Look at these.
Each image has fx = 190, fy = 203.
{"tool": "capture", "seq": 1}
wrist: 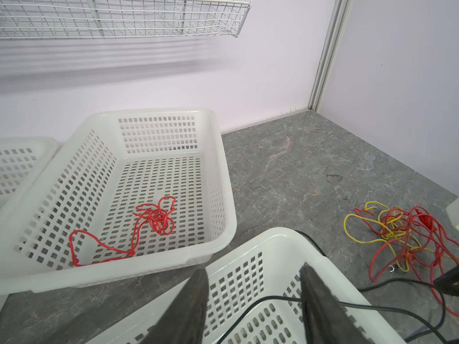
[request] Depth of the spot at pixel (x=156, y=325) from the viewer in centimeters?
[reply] 6.5 centimetres
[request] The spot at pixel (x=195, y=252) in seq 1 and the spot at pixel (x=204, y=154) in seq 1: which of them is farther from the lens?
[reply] the spot at pixel (x=204, y=154) in seq 1
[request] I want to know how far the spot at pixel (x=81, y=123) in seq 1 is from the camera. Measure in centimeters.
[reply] 42.0 centimetres
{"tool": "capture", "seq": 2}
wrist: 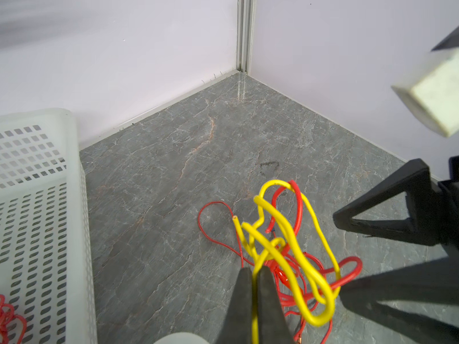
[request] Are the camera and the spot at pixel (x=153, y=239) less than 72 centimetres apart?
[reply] yes
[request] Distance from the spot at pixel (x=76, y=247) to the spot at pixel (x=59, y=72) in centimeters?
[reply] 32.0 centimetres
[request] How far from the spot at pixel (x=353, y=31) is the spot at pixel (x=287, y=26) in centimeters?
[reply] 17.0 centimetres
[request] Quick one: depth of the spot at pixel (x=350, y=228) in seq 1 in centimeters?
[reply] 35.9 centimetres
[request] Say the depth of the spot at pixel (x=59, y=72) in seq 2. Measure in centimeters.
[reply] 36.8 centimetres
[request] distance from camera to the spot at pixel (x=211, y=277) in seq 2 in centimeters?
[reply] 27.5 centimetres
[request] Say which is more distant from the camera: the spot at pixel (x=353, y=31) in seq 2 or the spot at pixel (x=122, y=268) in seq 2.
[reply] the spot at pixel (x=353, y=31) in seq 2
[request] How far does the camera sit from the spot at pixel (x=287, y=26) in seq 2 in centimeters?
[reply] 49.4 centimetres
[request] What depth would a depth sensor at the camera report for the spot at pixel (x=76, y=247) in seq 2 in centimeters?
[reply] 19.9 centimetres
